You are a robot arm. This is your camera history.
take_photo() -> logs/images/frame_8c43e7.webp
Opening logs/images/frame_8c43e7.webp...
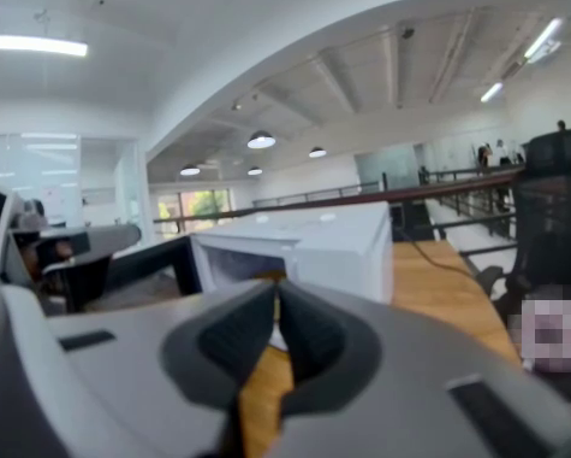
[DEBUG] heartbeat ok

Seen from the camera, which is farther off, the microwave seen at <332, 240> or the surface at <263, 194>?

surface at <263, 194>

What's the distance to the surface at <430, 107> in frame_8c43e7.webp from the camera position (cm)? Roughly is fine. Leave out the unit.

397

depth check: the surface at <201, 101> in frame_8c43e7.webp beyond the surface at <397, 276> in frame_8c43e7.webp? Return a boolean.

True

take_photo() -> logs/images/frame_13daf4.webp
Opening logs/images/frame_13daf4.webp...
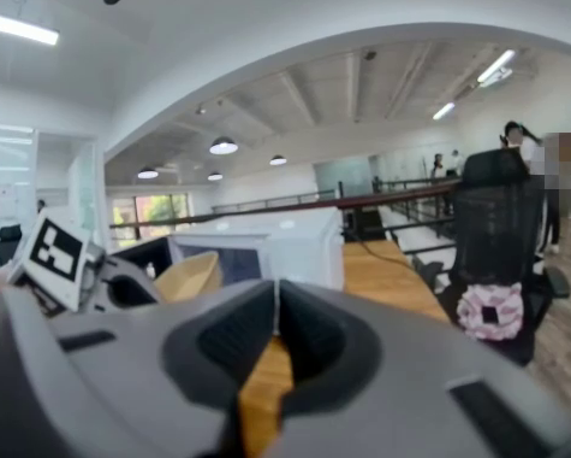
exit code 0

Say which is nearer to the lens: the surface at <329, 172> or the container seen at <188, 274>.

container seen at <188, 274>

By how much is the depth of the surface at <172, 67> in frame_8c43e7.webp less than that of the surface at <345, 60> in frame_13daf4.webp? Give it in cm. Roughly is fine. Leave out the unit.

92

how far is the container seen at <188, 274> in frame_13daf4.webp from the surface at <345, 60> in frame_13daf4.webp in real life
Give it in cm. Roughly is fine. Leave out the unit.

445

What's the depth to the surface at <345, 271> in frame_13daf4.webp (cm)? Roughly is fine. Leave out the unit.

69

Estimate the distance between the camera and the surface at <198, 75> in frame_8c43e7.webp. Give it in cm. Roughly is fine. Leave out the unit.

143

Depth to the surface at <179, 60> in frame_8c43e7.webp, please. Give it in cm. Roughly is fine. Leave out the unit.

159

